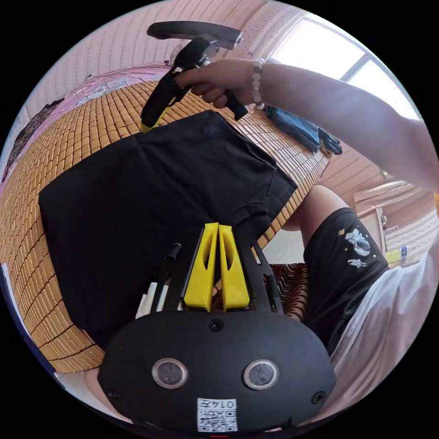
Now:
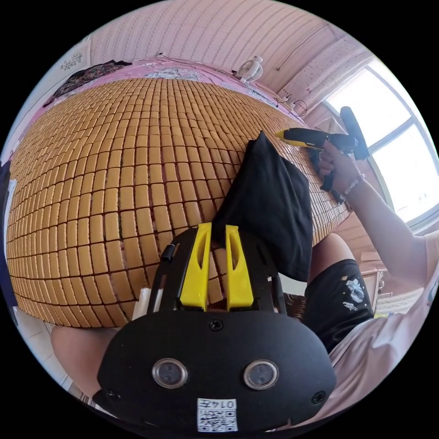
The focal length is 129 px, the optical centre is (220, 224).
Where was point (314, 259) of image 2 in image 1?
[304, 220]
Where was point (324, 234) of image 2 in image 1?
[306, 190]
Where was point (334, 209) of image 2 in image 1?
[310, 160]
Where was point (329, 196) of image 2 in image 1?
[300, 148]
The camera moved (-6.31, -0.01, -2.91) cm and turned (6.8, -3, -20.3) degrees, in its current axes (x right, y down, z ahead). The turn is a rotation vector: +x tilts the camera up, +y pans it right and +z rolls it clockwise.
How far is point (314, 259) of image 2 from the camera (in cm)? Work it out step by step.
Same point in image 1: (304, 220)
Lens distortion: too large to triangulate
Depth by eye ≈ 35.9 cm
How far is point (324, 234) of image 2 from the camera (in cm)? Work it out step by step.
Same point in image 1: (306, 190)
Lens distortion: too large to triangulate
Depth by eye ≈ 36.1 cm
